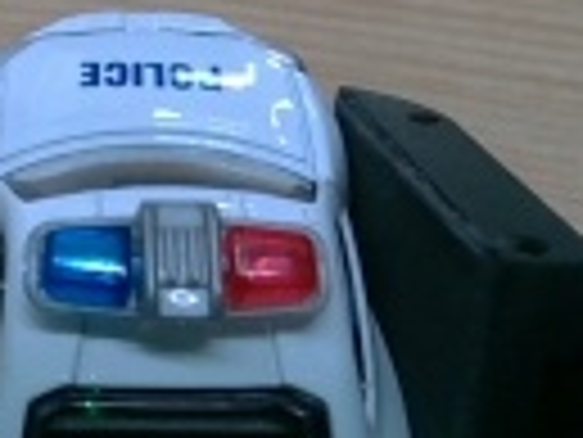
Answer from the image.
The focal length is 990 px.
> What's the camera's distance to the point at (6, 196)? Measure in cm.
About 7.4 centimetres
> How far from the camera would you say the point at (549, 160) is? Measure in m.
About 0.148 metres
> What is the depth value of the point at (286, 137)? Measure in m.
About 0.083 metres
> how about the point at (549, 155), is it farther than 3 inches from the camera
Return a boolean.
True
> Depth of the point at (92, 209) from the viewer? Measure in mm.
About 75 millimetres
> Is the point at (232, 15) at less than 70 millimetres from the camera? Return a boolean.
False
